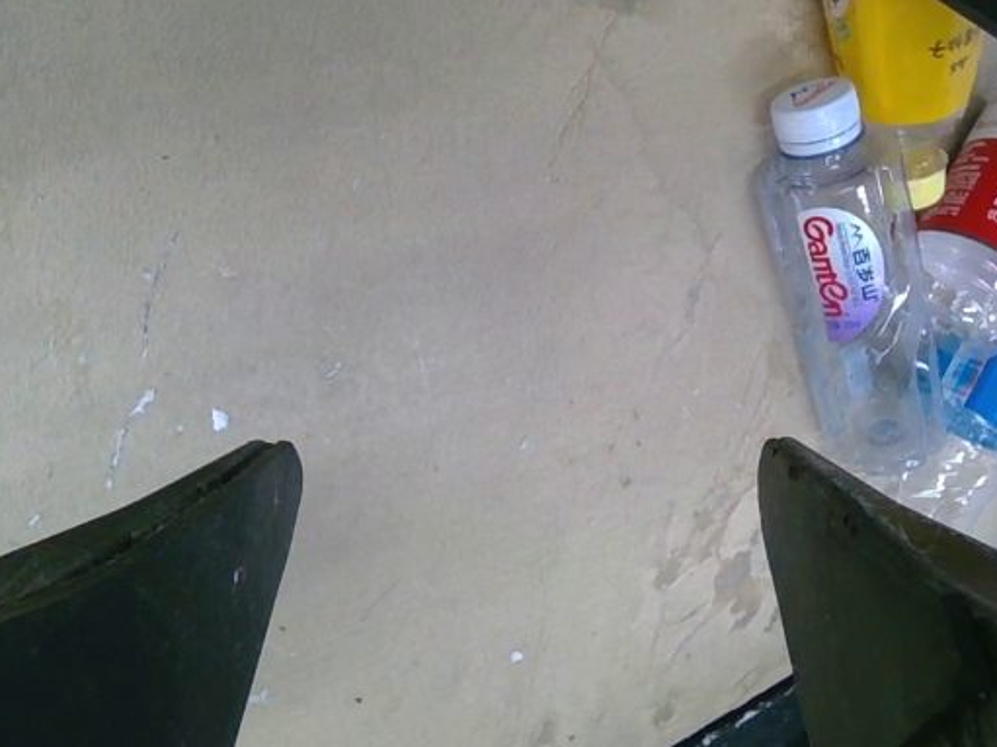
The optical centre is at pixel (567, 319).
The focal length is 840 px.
Question: How far is the yellow-labelled bottle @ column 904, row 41 from the fingertips along the camera's axes (x right, y down, z forward)? Express x, y, z in cm as the signed offset from the fingertips to it.
Answer: (13.2, -12.6, 16.0)

